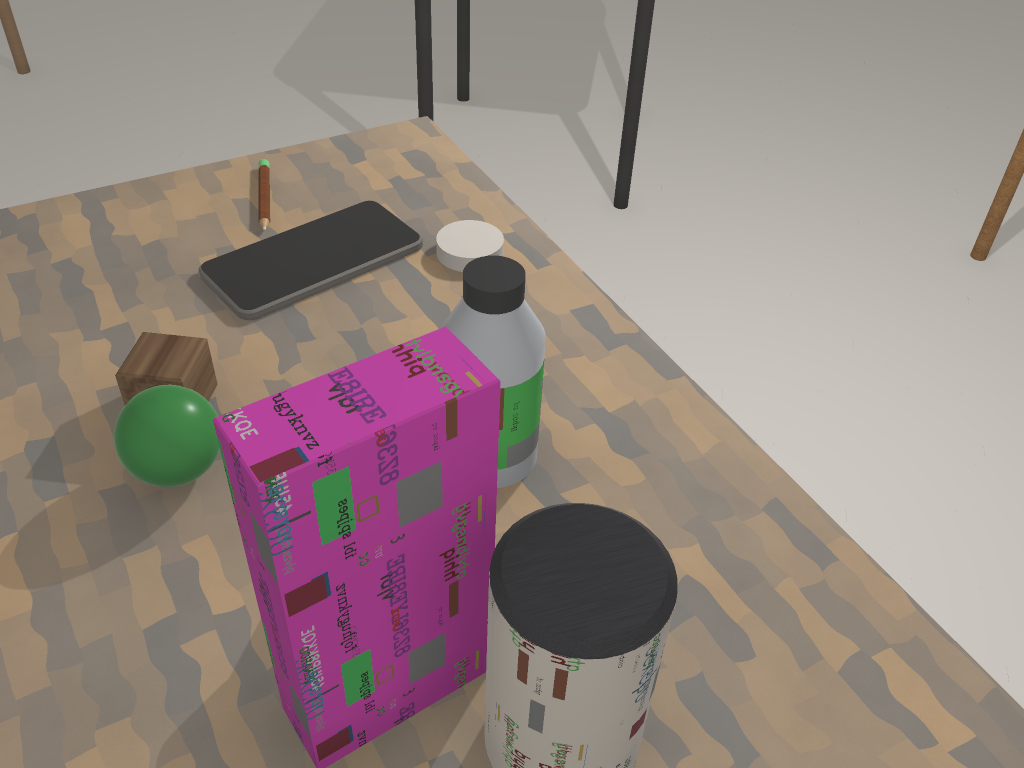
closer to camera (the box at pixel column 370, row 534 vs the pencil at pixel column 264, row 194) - the box
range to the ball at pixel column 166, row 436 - 48.3 cm
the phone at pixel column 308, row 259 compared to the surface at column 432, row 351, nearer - the surface at column 432, row 351
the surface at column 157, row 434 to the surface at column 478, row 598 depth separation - 8.4 cm
